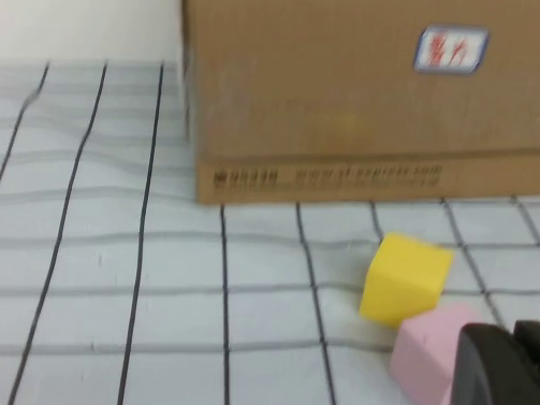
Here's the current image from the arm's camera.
[INFO] the pink block located at (433, 352) camera depth: 11.1 inches.
[INFO] pixel (354, 111) range from camera: 14.7 inches.
[INFO] straight-line distance the pink block located at (433, 352) to pixel (467, 260): 4.6 inches.
[INFO] pixel (143, 105) distance from viewpoint: 20.3 inches.
[INFO] farthest of pixel (455, 232) and pixel (487, 20): Pixel (455, 232).
[INFO] pixel (389, 46) camera distance: 13.8 inches.
